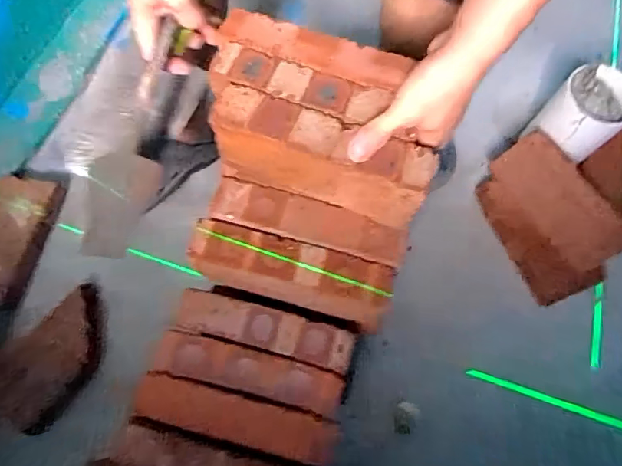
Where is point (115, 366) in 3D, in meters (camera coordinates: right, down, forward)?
(-0.299, 0.198, 0.736)

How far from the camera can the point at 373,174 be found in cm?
38.9

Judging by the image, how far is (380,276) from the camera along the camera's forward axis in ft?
1.552

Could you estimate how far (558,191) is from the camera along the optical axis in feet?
2.226

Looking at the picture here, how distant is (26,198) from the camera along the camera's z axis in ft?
2.397

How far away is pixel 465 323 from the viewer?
767mm

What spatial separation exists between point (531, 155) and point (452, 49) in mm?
432

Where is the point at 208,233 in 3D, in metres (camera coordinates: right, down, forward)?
(-0.104, -0.003, 0.474)

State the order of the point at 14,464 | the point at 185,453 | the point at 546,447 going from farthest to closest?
the point at 546,447
the point at 14,464
the point at 185,453

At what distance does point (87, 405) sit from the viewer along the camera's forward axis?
0.701m

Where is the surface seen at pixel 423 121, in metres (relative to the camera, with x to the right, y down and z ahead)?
(0.092, -0.093, 0.364)

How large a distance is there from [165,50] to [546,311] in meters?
0.673

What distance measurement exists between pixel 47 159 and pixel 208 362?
511 mm

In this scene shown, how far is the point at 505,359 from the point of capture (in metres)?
0.746

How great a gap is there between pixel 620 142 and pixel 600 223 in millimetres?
154

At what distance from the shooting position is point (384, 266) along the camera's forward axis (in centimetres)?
47.5

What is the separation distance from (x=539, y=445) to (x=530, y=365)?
0.106 metres

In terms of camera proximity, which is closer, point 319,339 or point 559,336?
point 319,339

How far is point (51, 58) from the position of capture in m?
0.802

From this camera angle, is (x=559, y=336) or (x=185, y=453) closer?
(x=185, y=453)

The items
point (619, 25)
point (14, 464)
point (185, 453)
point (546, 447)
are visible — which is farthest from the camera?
point (619, 25)

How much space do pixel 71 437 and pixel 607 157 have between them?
89.2cm

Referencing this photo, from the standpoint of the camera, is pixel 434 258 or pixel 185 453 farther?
pixel 434 258
